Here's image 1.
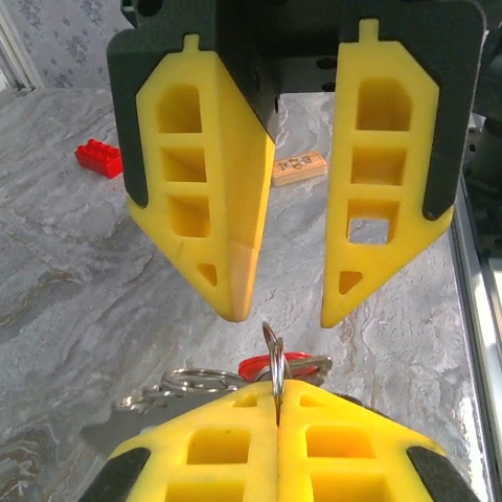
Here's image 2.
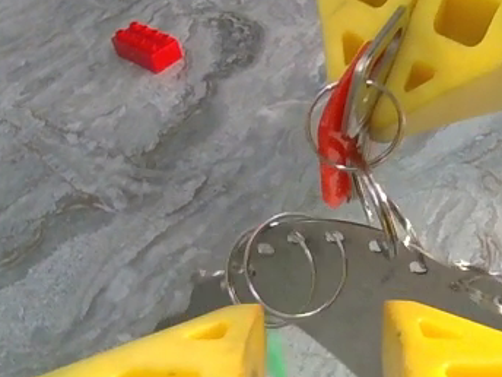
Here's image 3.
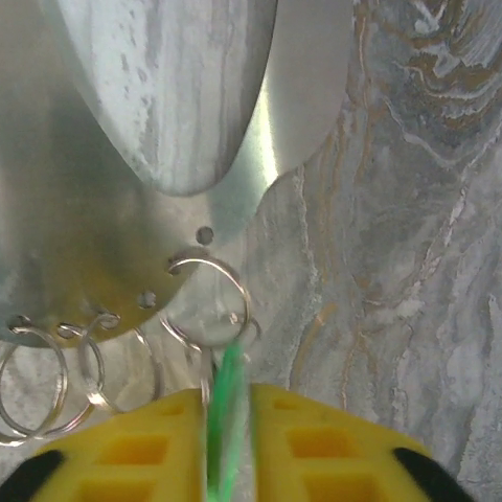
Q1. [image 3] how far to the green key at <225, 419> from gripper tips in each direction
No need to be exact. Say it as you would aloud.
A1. Left by zero centimetres, down by one centimetre and forward by one centimetre.

